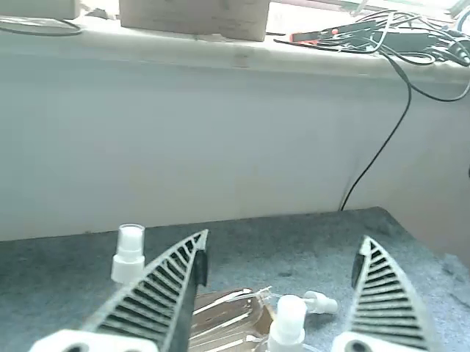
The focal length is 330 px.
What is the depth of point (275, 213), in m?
0.554
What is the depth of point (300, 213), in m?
0.571
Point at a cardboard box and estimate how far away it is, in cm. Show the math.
Position in the image: (232, 18)
Edge pixels: (120, 20), (266, 20)
Apparent size = 266 - 120 = 146 px
Actual size ≈ 17.1 cm
Depth = focal length × actual size / apparent size = 330 × 17.1 / 146 = 38.7 cm
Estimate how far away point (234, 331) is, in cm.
34.2
